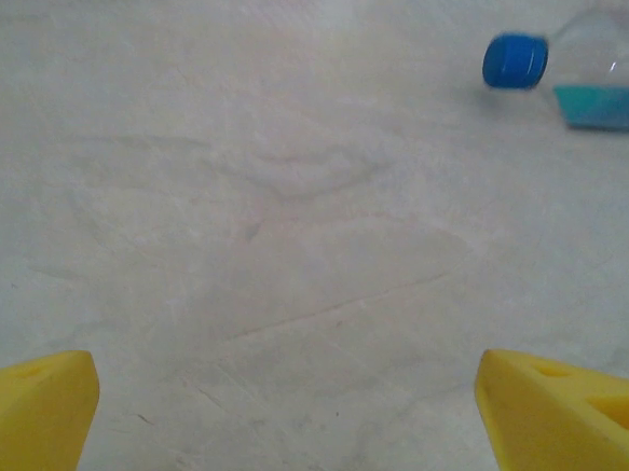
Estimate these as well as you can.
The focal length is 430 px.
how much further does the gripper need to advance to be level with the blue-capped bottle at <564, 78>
about 220 mm
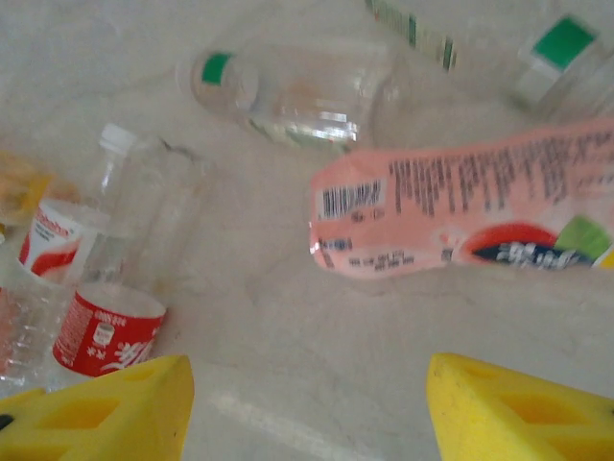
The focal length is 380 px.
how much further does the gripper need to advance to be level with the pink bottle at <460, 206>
about 90 mm
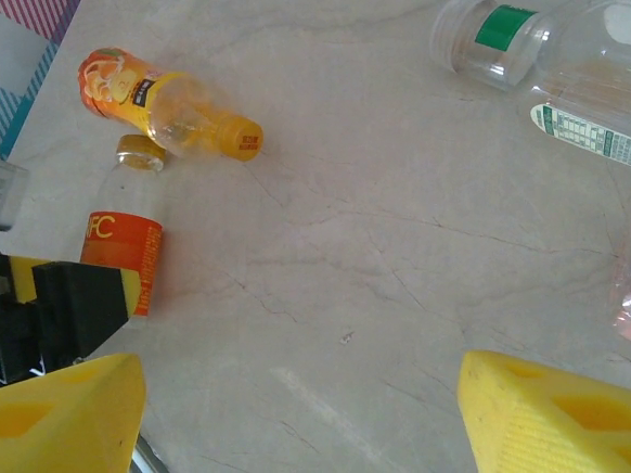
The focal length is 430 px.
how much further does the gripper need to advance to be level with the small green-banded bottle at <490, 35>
about 167 mm
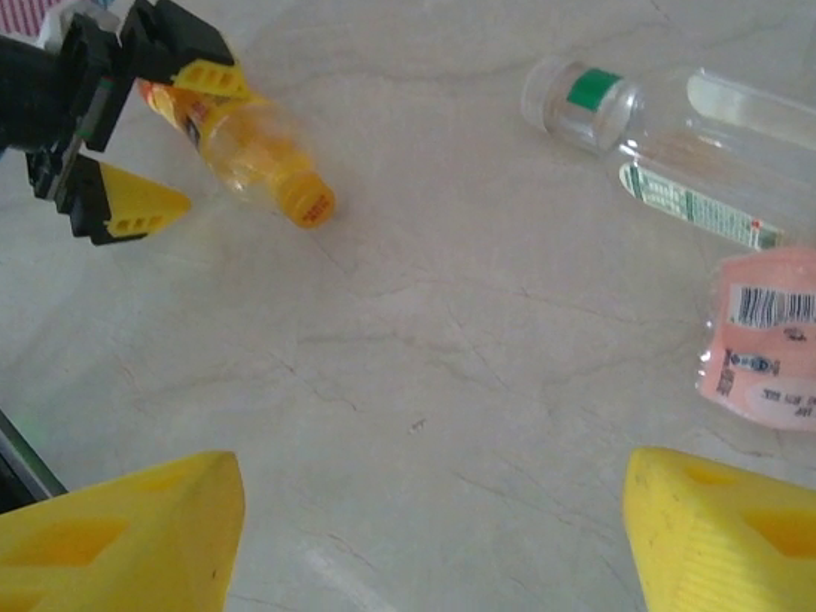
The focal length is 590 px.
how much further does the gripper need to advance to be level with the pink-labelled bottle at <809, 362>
about 98 mm
